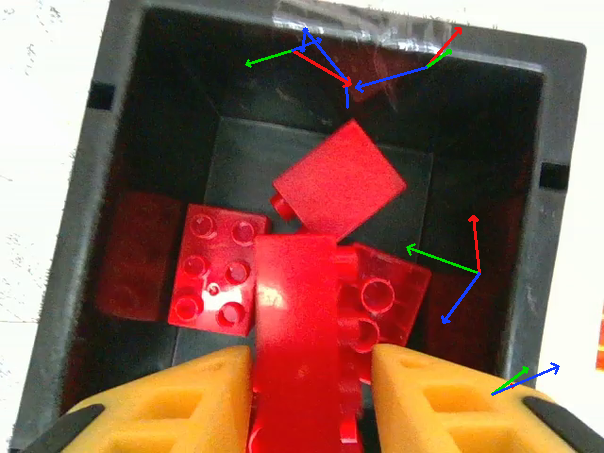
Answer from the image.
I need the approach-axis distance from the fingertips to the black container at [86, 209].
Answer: 12 mm
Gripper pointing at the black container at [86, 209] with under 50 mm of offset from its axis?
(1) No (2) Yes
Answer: 1
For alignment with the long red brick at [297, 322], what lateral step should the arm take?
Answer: 4 mm to the left
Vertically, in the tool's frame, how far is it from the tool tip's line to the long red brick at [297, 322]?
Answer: 12 mm up
